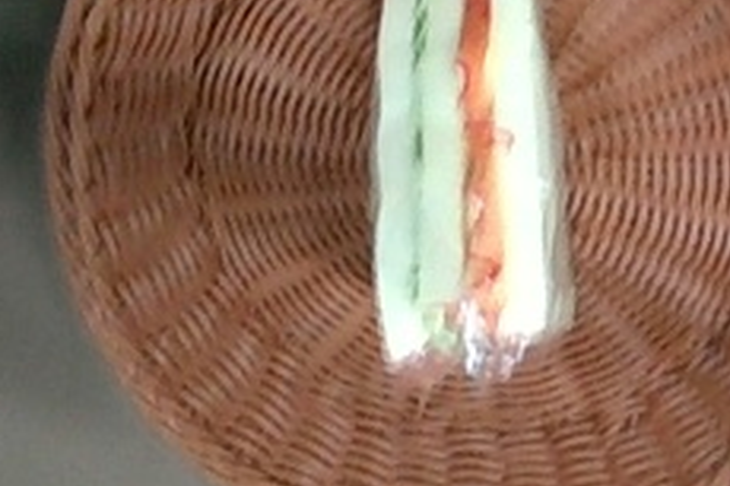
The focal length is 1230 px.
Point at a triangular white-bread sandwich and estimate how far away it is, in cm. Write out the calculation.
Position in the image: (468, 157)
Endpoints: (376, 152), (556, 137)
Apparent size = sqrt((556 - 376)**2 + (152 - 137)**2) = 181 px
Physical size ~ 5.5 cm
Depth = focal length * physical size / apparent size = 1230 * 5.5 / 181 = 37.4 cm
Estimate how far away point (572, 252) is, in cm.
45.5
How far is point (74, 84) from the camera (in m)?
0.411
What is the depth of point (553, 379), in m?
0.474
